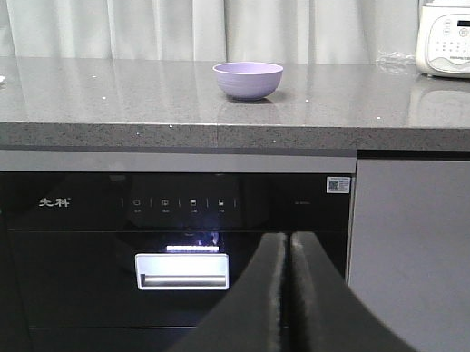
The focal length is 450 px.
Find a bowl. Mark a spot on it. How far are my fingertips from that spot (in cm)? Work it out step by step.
Where the fingertips would meet: at (290, 266), depth: about 12.0 cm
Bowl: at (247, 81), depth: about 79.9 cm
Ahead = object depth - fingertip depth = 79.9 - 12.0 = 67.9 cm
Right of the fingertips: about -7.7 cm
Down from the fingertips: about -16.0 cm
Total distance = sqrt(ahead^2 + right^2 + down^2) = sqrt(67.9^2 + (-7.7)^2 + (-16.0)^2) = 70.2 cm
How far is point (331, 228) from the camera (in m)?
0.791
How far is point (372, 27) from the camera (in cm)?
129.5
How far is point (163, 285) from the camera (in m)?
0.821
